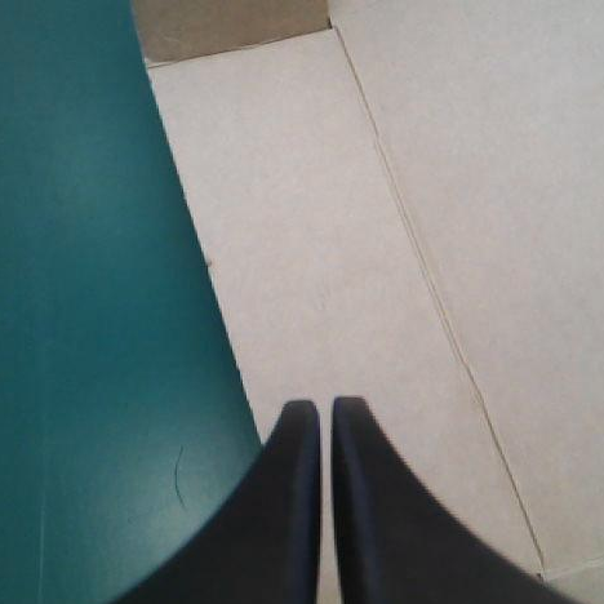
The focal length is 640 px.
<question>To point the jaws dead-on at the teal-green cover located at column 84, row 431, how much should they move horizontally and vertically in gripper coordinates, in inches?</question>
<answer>left 4.7 / down 4.6</answer>
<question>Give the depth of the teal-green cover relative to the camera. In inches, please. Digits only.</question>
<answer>12.9</answer>
